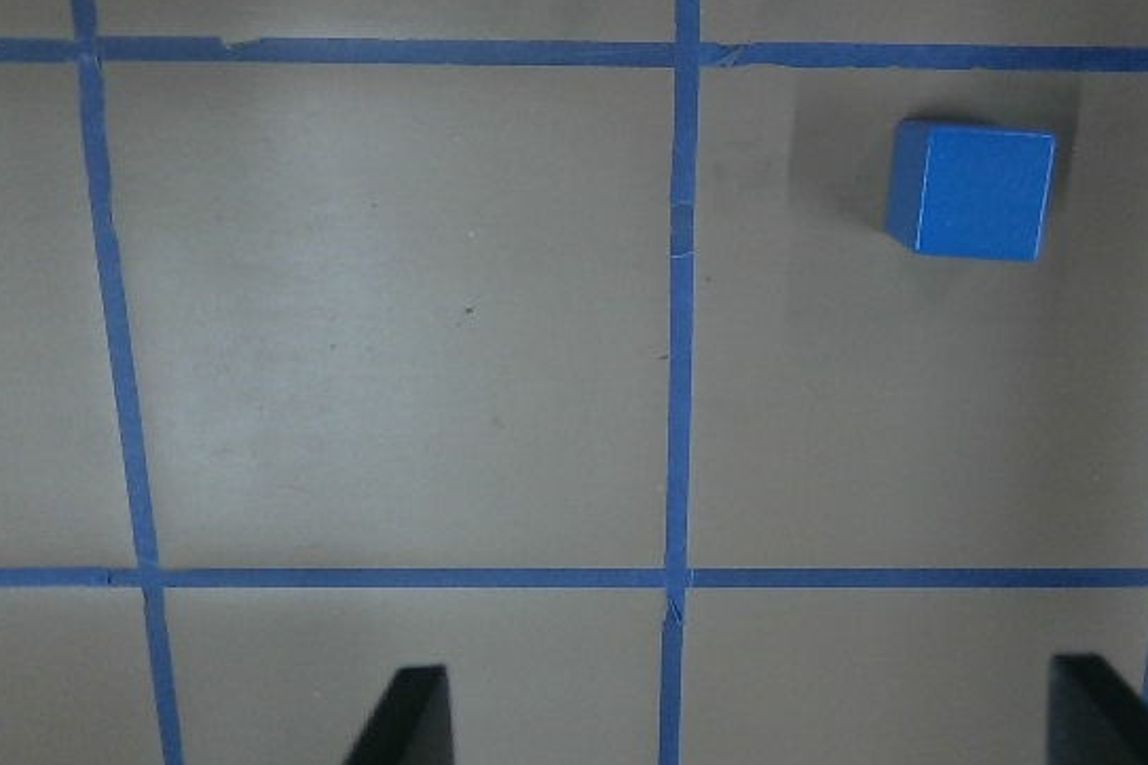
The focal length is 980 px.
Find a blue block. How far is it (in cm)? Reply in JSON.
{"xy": [969, 191], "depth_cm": 37.6}
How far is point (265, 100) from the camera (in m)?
0.410
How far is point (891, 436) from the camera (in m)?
0.453
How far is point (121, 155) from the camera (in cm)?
41.3
